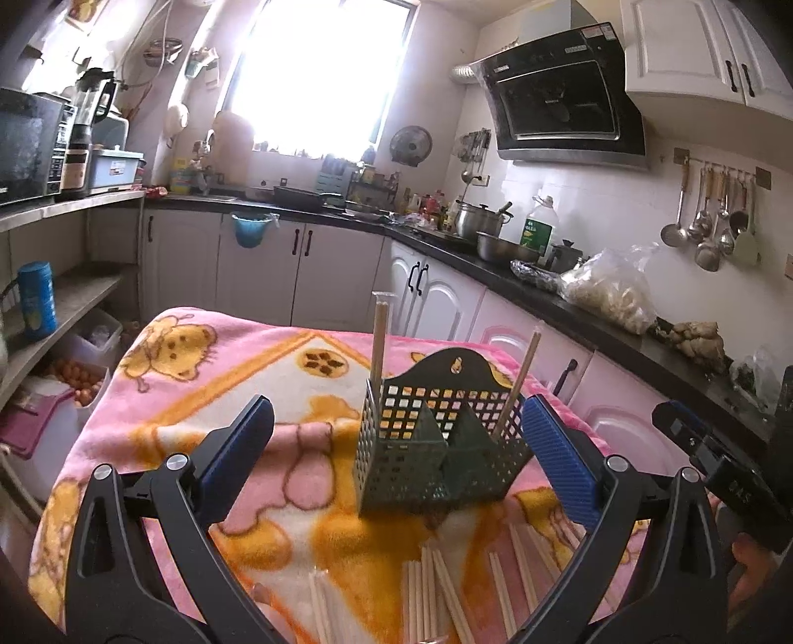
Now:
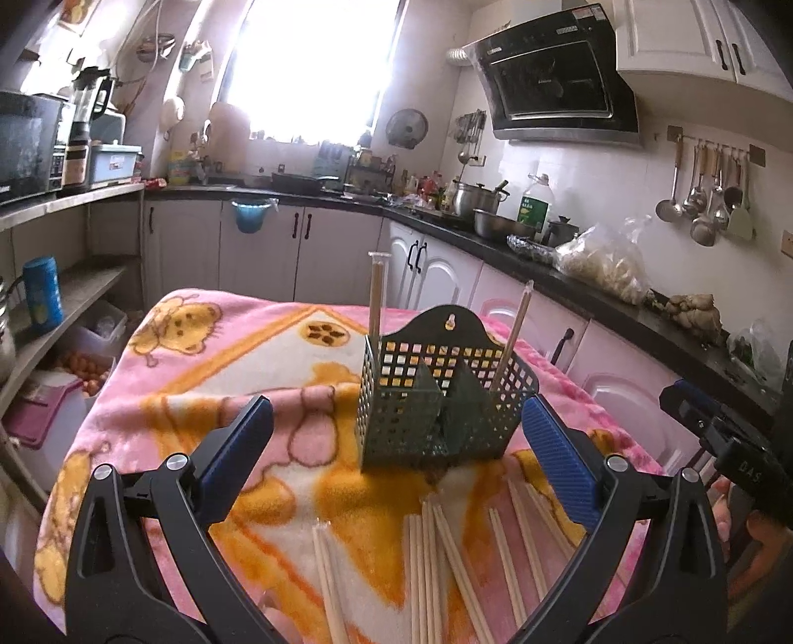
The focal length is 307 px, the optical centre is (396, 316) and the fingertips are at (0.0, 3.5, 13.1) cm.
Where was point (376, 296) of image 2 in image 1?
[380, 339]
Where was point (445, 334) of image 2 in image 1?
[450, 378]
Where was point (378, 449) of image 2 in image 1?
[378, 494]
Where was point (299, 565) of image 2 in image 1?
[295, 611]
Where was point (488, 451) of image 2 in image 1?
[490, 494]
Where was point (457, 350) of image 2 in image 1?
[462, 394]
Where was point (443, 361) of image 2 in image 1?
[447, 404]
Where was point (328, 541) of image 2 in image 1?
[326, 588]
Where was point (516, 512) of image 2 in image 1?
[516, 555]
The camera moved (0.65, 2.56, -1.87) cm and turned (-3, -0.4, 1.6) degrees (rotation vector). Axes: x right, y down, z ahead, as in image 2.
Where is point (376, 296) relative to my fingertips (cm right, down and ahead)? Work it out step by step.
Match in image 1: (380, 339)
Lens distortion: small
With the camera's turn undone = (380, 339) rotated by (3, 0.4, -1.6) degrees = (383, 323)
Parallax in y = 323 - 296 = 27 px
Pixels from centre = 323 - 316 = 7 px
Depth = (focal length * move down - pixels from centre * move ahead) / parallax = (307 * 2.56 - 7 * (-1.87)) / 27 = (785.92 - (-13.09)) / 27 = 799.01 / 27 = 29.6 cm
Right of the camera = (x - centre x) * depth / focal length = (376 - 396) * 29.6 / 307 = -1.9 cm
Down from the camera = (y - centre y) * depth / focal length = (296 - 316) * 29.6 / 307 = -1.9 cm
From the fingertips = (right, down, depth) - fingertips = (-1.9, -1.9, 29.6) - (0.0, 3.5, 13.1) = (-1.9, -5.4, 16.5) cm
Would closing now pinch that exact spot? no
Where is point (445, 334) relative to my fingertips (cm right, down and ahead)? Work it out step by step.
Match in image 1: (450, 378)
Lens distortion: small
With the camera's turn undone = (450, 378) rotated by (3, 0.4, -1.6) degrees = (453, 360)
Parallax in y = 360 - 334 = 26 px
Pixels from centre = 360 - 316 = 44 px
Depth = (focal length * move down - pixels from centre * move ahead) / parallax = (307 * 2.56 - 44 * (-1.87)) / 26 = (785.92 - (-82.28)) / 26 = 868.2 / 26 = 33.4 cm
Right of the camera = (x - centre x) * depth / focal length = (445 - 396) * 33.4 / 307 = 5.3 cm
Down from the camera = (y - centre y) * depth / focal length = (334 - 316) * 33.4 / 307 = 2.0 cm
From the fingertips = (right, down, depth) - fingertips = (5.3, 2.0, 33.4) - (0.0, 3.5, 13.1) = (5.3, -1.5, 20.3) cm
Would closing now pinch that exact spot? no
